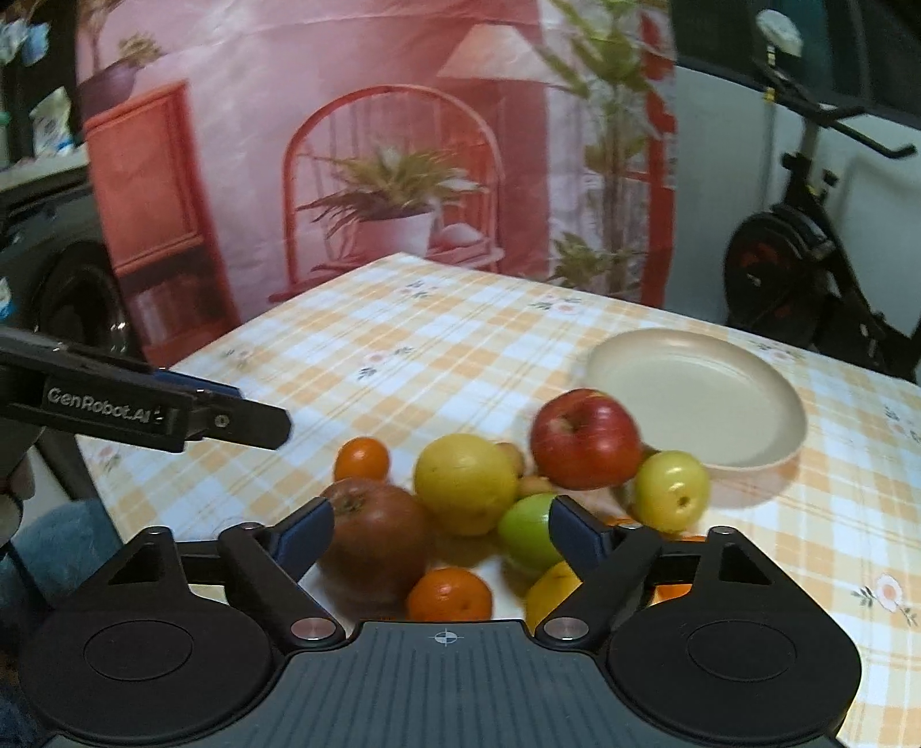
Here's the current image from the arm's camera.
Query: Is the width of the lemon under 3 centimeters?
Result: no
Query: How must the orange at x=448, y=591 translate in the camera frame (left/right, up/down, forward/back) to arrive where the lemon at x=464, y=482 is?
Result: 0.8 centimeters to the right, 4.4 centimeters up, 3.3 centimeters forward
